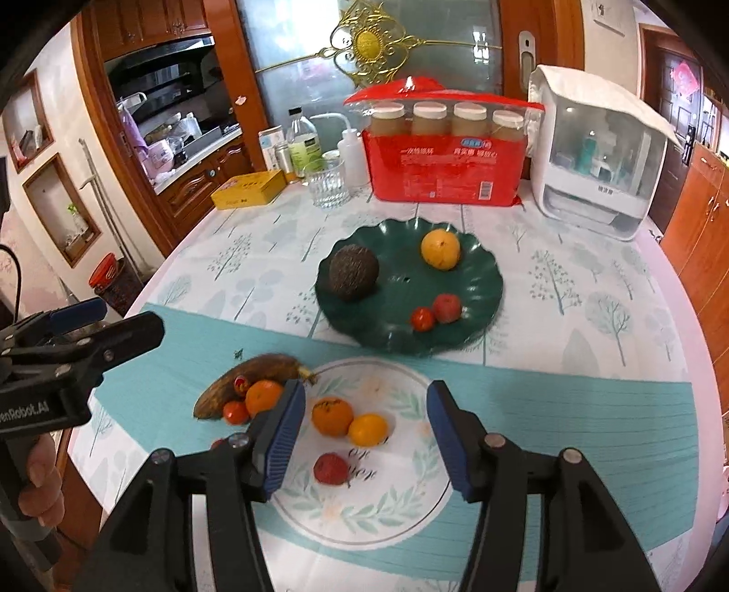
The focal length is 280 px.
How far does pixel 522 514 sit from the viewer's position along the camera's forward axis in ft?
0.15

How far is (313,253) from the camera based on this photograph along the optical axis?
1.451 ft

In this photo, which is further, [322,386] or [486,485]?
[322,386]

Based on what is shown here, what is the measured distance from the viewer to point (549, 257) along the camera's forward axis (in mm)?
369

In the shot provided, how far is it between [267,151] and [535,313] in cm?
72.0

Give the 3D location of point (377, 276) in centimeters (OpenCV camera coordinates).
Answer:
(1.5, -4.6, 34.8)

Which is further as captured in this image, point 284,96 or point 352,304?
point 284,96

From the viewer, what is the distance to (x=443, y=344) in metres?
0.28

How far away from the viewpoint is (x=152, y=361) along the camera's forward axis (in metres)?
0.35

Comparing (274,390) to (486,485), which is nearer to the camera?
(486,485)

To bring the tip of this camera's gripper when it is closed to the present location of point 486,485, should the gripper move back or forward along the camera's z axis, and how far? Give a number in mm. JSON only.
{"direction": "back", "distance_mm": 66}

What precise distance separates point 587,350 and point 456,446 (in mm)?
310

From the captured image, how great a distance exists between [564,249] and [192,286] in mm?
666

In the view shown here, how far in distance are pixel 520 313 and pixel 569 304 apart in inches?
3.33

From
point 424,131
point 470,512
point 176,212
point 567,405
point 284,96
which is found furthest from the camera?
point 176,212

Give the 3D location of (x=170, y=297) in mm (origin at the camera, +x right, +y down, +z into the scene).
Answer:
(-375, -30, 439)

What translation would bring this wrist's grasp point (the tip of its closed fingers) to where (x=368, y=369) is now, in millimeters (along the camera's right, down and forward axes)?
(2, 25, 173)

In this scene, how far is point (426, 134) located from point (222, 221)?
49.4 centimetres

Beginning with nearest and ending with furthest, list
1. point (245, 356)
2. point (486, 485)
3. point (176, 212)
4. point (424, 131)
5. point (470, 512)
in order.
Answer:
point (486, 485) → point (470, 512) → point (245, 356) → point (424, 131) → point (176, 212)

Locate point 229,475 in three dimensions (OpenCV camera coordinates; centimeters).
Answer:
(-3.8, 4.5, 6.1)

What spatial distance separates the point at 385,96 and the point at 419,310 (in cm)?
35.0

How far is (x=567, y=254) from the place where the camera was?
1.211ft

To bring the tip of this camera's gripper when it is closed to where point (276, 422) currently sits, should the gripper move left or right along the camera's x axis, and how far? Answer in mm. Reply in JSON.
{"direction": "left", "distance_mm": 32}

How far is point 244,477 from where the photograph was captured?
66 millimetres

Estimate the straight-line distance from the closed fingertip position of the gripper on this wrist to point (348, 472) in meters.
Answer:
0.14

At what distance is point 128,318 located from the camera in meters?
0.10

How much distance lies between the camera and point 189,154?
1179 mm
